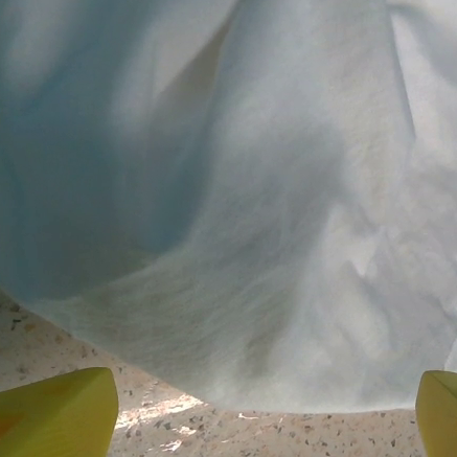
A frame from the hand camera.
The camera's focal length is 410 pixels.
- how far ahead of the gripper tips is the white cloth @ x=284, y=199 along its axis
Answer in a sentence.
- The forward distance from the fingertips along the gripper's axis to the white cloth @ x=284, y=199 is 8.2 centimetres.
